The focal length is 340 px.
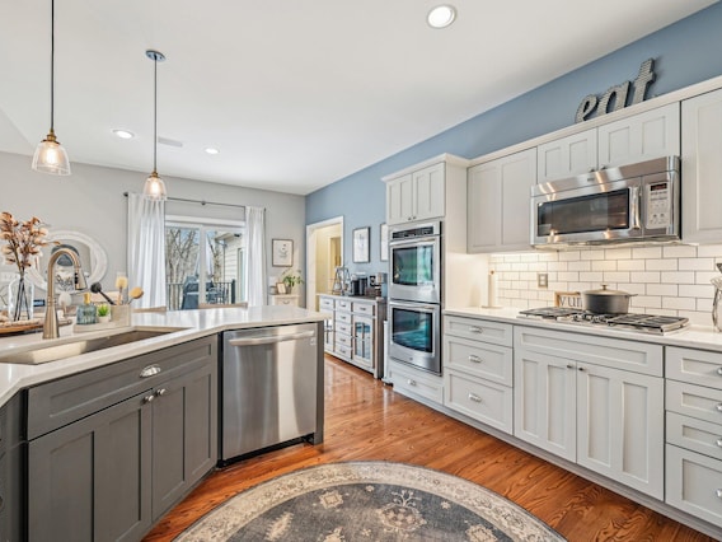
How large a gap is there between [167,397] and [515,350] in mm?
2128

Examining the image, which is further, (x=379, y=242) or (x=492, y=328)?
(x=379, y=242)

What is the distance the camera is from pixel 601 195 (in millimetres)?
2156

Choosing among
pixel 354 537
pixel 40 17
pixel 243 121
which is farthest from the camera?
pixel 243 121

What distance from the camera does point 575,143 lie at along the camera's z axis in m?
2.35

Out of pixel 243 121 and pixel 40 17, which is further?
pixel 243 121

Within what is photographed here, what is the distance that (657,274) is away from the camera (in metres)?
2.20

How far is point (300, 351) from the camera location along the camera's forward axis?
2.42 metres

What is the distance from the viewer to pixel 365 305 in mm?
4226

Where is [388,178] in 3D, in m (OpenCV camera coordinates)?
(0.29, -0.97, 3.60)

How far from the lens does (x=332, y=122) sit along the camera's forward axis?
3.48 m

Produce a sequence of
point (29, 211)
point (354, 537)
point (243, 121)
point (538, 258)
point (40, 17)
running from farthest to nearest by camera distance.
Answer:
point (29, 211) → point (243, 121) → point (538, 258) → point (40, 17) → point (354, 537)

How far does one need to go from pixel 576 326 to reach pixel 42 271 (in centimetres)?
625

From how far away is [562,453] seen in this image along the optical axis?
2106 mm

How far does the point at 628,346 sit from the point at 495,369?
0.89 meters

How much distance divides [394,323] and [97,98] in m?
3.37

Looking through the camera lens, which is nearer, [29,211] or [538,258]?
[538,258]

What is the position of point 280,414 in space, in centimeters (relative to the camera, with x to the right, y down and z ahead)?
(-55, 98, 236)

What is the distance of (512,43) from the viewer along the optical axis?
2.28 meters

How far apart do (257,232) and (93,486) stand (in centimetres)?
488

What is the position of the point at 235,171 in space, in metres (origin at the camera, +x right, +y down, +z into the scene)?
(-1.81, -1.45, 5.01)

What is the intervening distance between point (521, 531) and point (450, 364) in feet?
4.32

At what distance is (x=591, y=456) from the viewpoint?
1969mm
